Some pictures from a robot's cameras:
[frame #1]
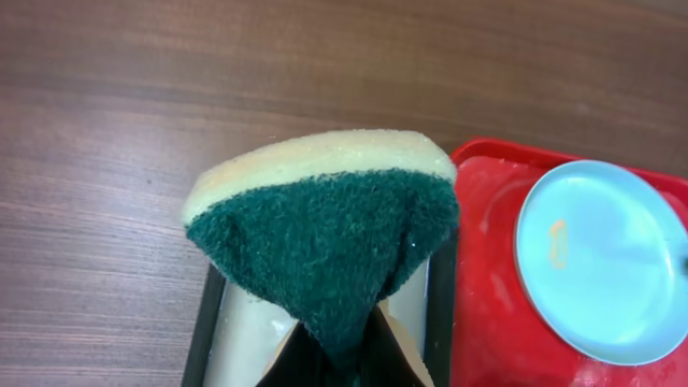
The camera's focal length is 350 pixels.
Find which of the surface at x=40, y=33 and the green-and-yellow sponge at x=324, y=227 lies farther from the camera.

The surface at x=40, y=33.

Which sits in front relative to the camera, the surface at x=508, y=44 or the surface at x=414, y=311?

The surface at x=414, y=311.

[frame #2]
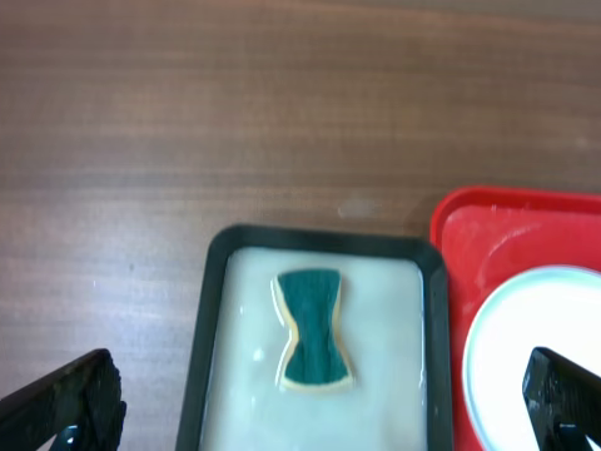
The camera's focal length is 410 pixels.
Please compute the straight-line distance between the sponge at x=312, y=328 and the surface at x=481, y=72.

33.8 centimetres.

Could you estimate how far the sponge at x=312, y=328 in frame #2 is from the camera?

30.8 centimetres.

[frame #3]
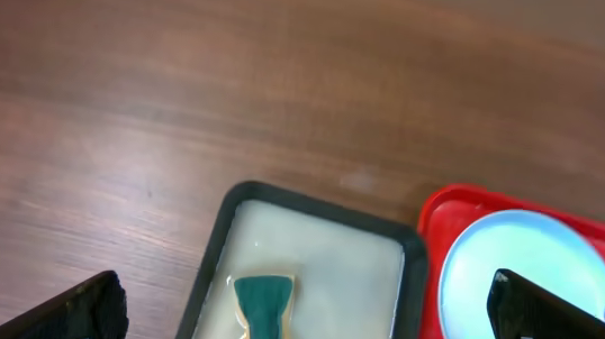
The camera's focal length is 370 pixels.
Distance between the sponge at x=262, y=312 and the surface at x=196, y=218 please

11.0 centimetres.

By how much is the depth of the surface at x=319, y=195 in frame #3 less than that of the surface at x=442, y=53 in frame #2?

7.7 centimetres.

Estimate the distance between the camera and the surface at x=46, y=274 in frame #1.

26.9 centimetres.

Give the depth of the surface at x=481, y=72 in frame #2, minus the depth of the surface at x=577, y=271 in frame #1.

10.6 centimetres.

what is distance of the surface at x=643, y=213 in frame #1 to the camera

34.5 centimetres.

